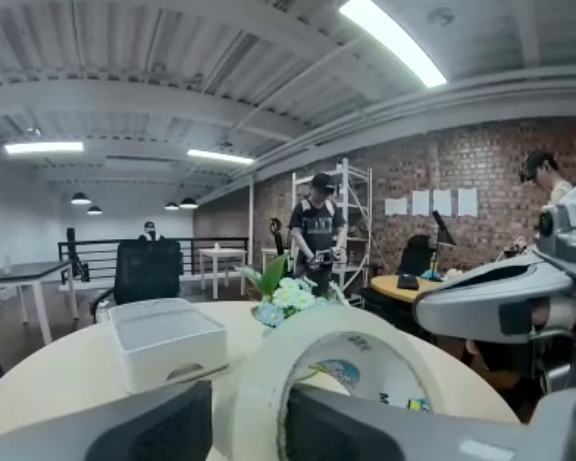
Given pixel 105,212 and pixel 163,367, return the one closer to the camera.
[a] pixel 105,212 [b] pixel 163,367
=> b
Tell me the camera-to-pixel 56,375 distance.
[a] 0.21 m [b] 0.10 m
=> a
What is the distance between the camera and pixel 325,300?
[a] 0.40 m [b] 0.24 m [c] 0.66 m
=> a
